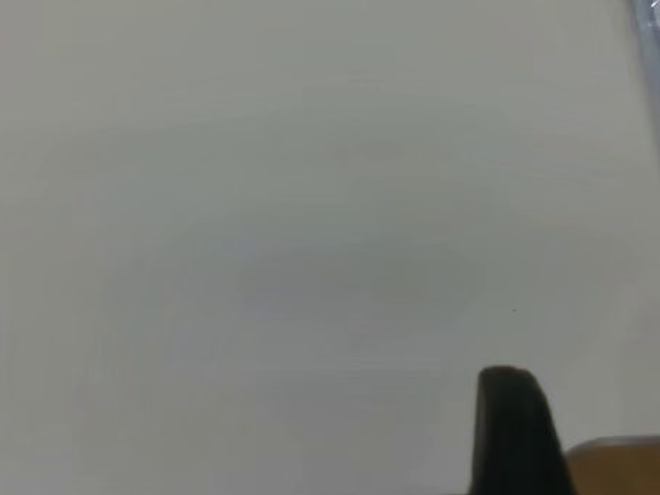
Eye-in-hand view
### Find the real distance, not the image one, between the spot at pixel (15, 19) and the spot at pixel (384, 245). Use millimetres.
291 millimeters.

### Find the real distance, not the image one, between the spot at pixel (437, 484) and the spot at pixel (360, 436). Use millimetres.
46 millimeters.

### Find the real distance, not the image one, between the spot at pixel (466, 125) and the spot at pixel (653, 53). Use millimetres.
132 millimeters.

### What depth does the camera see the spot at pixel (457, 127) at, in millimetres?
542 millimeters.

### Range to the spot at pixel (384, 245), in millimetres?
511 millimeters.

### Please report the distance between the lens and the spot at pixel (15, 19). Use millimetres.
589 millimeters.

